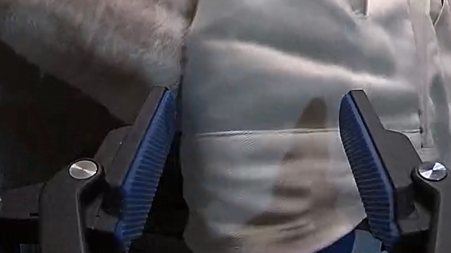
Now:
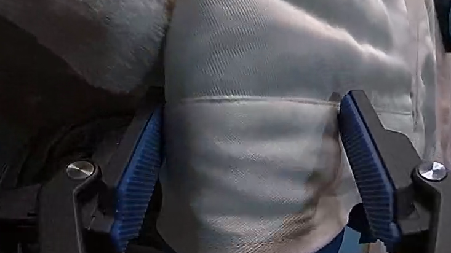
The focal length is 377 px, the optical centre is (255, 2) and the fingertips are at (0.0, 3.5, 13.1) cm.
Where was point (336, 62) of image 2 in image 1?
[329, 95]
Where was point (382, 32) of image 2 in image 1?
[382, 60]
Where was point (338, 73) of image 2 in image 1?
[332, 104]
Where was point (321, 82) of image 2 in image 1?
[314, 114]
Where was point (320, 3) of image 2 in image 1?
[311, 47]
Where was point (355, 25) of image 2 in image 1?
[351, 59]
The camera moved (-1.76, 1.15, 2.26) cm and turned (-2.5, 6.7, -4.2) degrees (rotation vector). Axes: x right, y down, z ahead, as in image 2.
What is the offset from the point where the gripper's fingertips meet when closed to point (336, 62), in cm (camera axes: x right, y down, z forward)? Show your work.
Same point in image 1: (329, 95)
Lens distortion: small
Without the rotation = (329, 95) rotated by (2.5, -6.7, 4.2) degrees = (277, 80)
Shift in x = 277 - 336 = -59 px
Pixels from centre = 277 - 255 = 22 px
Depth = (focal length × move right - pixels from centre × move ahead) / shift = (377 × (-1.76) - 22 × 2.26) / (-59) = (-663.52 - 49.72) / (-59) = -713.24 / (-59) = 12.1 cm
Right of the camera = (x - centre x) × depth / focal length = (336 - 255) × 12.1 / 377 = 2.6 cm
Down from the camera = (y - centre y) × depth / focal length = (62 - 2) × 12.1 / 377 = 1.9 cm
Offset = (right, down, depth) - fingertips = (2.6, 1.9, 12.1) - (0.0, 3.5, 13.1) = (2.6, -1.6, -1.0) cm
Is that point where the fingertips would close? maybe
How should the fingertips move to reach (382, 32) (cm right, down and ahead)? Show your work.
Same point in image 1: (382, 60)
Lens distortion: small
Without the rotation = (382, 60) rotated by (2.5, -6.7, 4.2) degrees = (330, 49)
Shift in x = 330 - 382 = -52 px
Pixels from centre = 330 - 255 = 75 px
Depth = (focal length × move right - pixels from centre × move ahead) / shift = (377 × (-1.76) - 75 × 2.26) / (-52) = (-663.52 - 169.5) / (-52) = -833.02 / (-52) = 16.0 cm
Right of the camera ≈ 5.6 cm
Down from the camera ≈ 1.3 cm
Offset = (right, down, depth) - fingertips = (5.6, 1.3, 16.0) - (0.0, 3.5, 13.1) = (5.6, -2.2, 2.9) cm
Is that point where the fingertips would close? no
